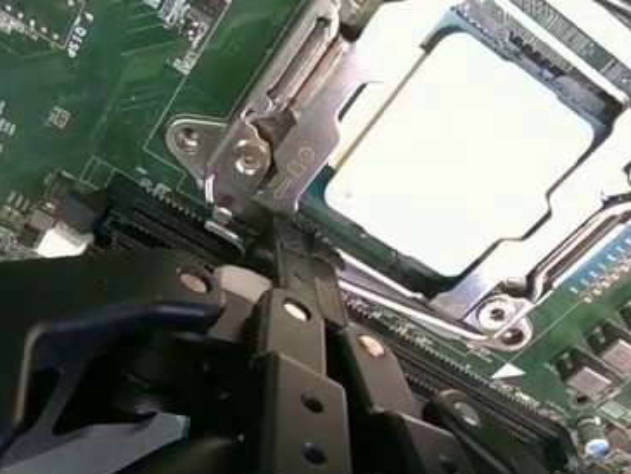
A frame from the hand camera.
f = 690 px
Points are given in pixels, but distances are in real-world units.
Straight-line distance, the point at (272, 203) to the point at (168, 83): 1.3 in.
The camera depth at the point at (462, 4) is 5.2 in.
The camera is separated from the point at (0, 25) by 5.2 in.
